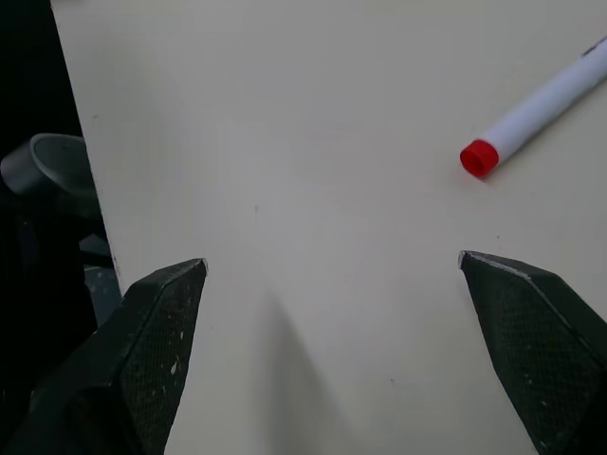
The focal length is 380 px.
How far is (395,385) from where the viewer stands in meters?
0.12

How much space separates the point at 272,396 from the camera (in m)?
0.13

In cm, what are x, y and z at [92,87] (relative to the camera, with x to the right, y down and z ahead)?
(-13.3, -9.0, 23.9)

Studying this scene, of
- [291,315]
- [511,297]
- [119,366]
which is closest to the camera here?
[119,366]

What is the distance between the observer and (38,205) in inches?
14.67

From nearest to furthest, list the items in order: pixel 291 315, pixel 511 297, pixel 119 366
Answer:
1. pixel 119 366
2. pixel 511 297
3. pixel 291 315

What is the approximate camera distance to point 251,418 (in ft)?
0.42

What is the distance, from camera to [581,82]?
0.15 meters

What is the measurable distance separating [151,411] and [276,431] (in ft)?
0.24

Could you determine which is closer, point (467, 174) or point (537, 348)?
point (537, 348)

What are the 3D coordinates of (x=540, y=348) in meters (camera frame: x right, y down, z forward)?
(0.045, 0.023, 0.069)

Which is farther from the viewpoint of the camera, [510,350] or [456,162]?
[456,162]

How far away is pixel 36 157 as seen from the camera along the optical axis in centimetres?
37.4

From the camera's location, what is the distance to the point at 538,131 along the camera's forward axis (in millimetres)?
154

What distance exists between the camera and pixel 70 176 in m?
0.39

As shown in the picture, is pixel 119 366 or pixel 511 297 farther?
pixel 511 297

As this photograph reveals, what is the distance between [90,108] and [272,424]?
213 millimetres

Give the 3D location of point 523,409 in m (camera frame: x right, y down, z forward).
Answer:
(0.045, 0.037, 0.075)

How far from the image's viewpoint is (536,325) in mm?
70

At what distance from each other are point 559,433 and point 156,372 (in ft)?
0.24

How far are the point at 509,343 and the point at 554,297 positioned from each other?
0.055ft

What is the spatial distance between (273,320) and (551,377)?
9.5 centimetres
